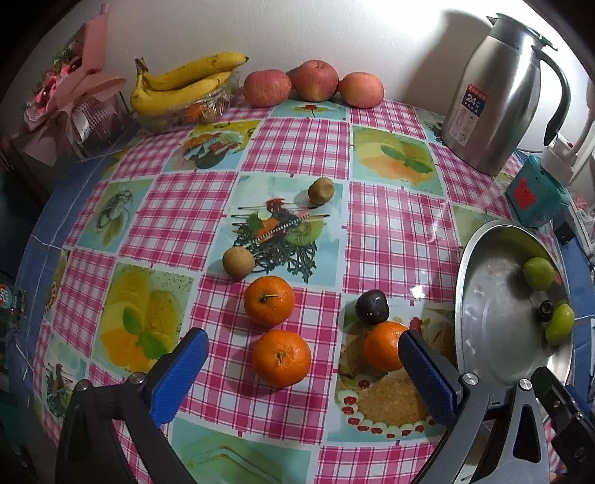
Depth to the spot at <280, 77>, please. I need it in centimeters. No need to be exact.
27 centimeters.

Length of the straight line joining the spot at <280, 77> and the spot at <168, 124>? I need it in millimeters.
203 millimeters.

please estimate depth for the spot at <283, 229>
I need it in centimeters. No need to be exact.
21 centimeters.

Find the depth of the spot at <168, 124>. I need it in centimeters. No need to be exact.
29 centimeters.

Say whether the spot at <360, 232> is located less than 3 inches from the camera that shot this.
No.

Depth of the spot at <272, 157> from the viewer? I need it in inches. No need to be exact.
10 inches.

